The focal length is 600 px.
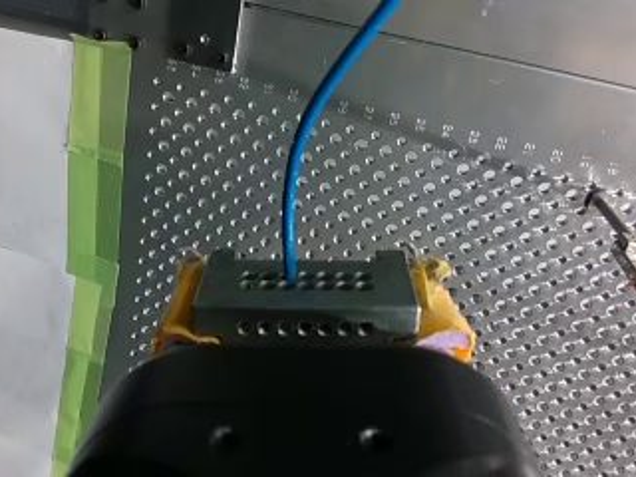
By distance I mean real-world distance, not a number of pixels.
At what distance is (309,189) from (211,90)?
0.115 meters

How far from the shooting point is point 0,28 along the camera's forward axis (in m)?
0.524

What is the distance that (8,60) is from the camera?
0.534 meters

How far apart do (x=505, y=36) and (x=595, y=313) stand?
230 mm

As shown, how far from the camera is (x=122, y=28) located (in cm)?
50.1

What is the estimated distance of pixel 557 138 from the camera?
0.453m

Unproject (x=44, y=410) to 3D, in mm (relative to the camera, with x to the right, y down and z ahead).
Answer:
(-308, 194, 667)

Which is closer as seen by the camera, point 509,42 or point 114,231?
point 509,42

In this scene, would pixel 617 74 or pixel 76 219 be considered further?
pixel 76 219

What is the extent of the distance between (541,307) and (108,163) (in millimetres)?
399

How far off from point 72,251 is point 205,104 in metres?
0.211

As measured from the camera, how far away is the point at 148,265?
0.570 meters

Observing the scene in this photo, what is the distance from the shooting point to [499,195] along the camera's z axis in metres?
0.475

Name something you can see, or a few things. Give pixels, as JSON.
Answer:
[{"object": "grey connector", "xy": [301, 295]}]

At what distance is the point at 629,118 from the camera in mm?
439

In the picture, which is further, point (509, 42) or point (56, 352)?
point (56, 352)

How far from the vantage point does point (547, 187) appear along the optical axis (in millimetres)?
466

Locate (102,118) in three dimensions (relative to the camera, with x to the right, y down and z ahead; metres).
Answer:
(-0.192, -0.107, 0.534)
